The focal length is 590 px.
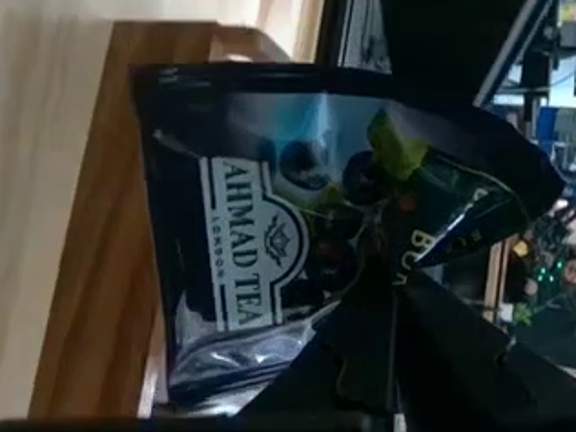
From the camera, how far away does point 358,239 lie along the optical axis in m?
0.10

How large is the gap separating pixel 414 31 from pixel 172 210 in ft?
0.17

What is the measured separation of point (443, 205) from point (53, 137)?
0.585 feet

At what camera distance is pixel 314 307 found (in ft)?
0.36

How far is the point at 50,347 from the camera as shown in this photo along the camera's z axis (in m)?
0.24

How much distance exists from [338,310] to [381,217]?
0.074 feet

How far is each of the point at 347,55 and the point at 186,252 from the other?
0.38 meters

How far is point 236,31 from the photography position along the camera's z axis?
23.8 centimetres

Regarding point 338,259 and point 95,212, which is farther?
point 95,212

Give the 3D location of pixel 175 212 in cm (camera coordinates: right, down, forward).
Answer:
(-1.9, -0.1, 10.6)

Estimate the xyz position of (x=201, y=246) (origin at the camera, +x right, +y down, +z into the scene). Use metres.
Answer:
(-0.015, 0.005, 0.108)

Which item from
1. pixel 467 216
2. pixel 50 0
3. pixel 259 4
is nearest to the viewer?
pixel 467 216

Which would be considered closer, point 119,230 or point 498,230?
point 498,230

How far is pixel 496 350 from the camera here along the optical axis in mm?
70

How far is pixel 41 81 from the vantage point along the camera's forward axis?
22.3 cm

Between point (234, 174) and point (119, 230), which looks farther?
point (119, 230)

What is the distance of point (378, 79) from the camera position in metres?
0.10

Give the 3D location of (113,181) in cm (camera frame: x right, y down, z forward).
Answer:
(-6.8, -1.4, 24.2)

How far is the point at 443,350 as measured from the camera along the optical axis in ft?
0.23

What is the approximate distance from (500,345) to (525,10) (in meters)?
0.05

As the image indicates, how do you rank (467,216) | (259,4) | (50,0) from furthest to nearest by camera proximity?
1. (259,4)
2. (50,0)
3. (467,216)

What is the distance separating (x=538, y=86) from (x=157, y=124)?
342.9 centimetres

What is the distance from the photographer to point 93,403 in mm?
231
